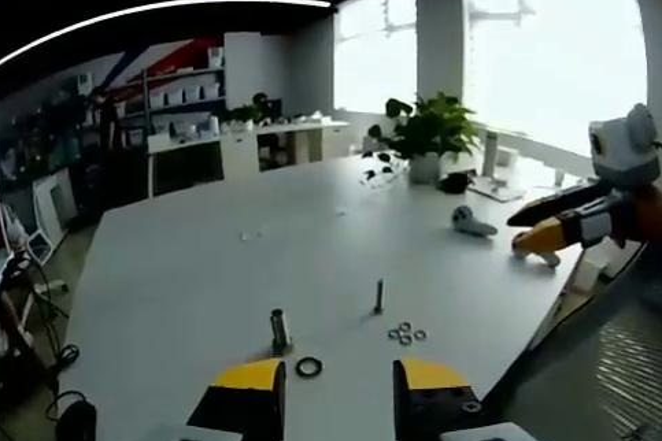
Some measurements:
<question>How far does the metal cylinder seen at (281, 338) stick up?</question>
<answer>6.2 cm</answer>
